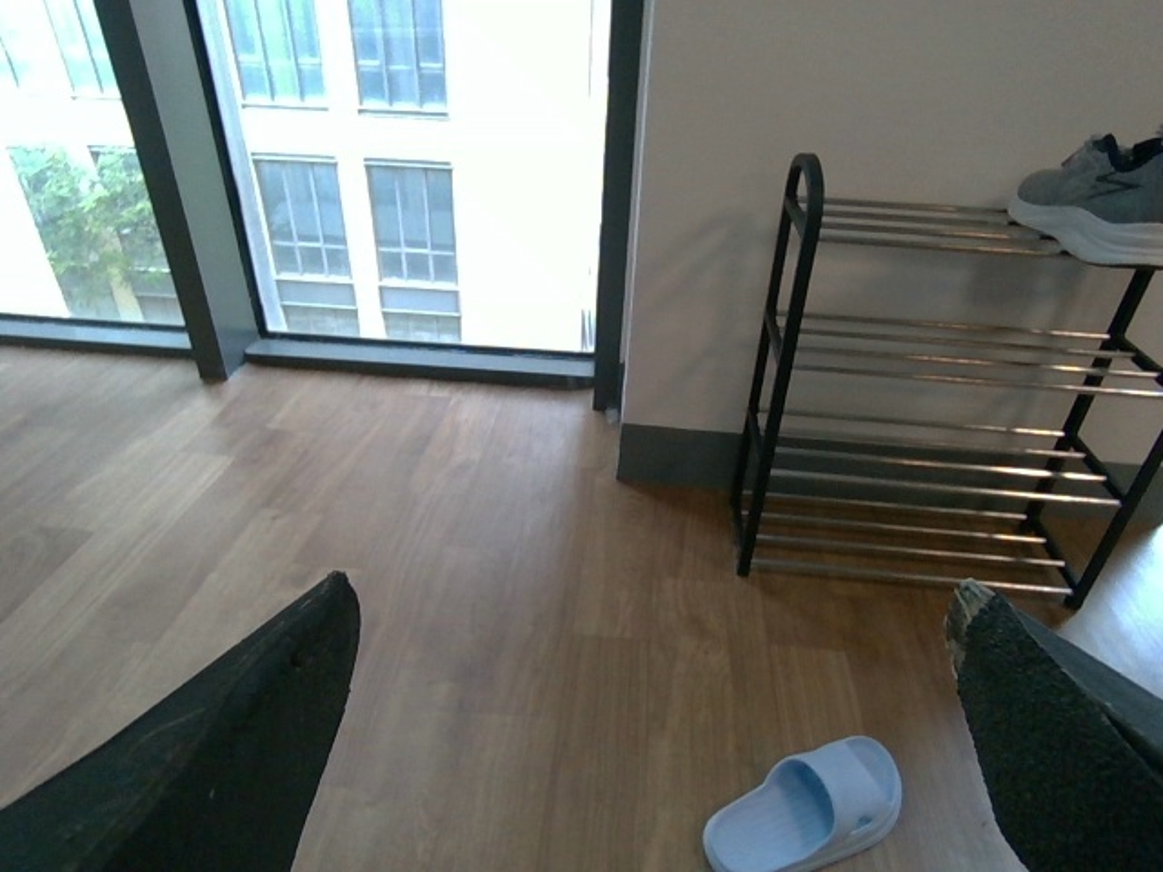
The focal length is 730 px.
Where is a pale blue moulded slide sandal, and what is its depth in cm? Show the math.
Pixel: (825, 803)
Edge pixels: (703, 845), (900, 780)
Span in the image = √((900 − 703)² + (845 − 780)²) = 207 px
Actual span ≈ 19.4 cm
Depth = focal length × actual span / span in the image = 730 × 19.4 / 207 = 68.4 cm
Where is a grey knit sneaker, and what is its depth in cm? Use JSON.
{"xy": [1100, 204], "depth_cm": 70.7}
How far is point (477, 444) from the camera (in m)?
1.26
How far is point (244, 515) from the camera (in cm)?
110.7
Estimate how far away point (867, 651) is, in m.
0.86
